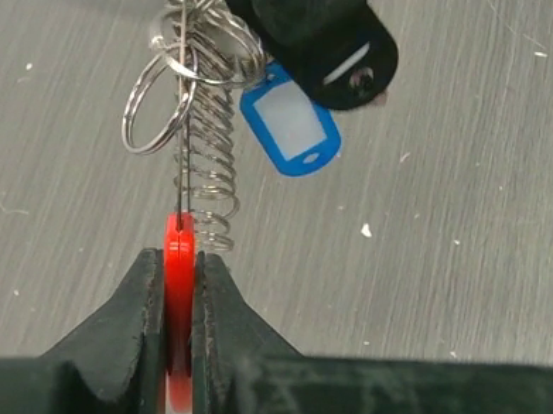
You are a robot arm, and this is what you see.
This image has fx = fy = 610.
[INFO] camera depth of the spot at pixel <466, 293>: 0.437 m
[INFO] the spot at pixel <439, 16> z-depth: 0.521 m
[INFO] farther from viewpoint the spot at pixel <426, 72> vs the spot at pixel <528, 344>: the spot at pixel <426, 72>
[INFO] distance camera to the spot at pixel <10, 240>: 0.566 m
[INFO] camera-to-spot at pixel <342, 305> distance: 0.456 m
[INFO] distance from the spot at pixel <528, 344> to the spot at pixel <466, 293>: 0.048 m
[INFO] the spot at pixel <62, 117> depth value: 0.603 m
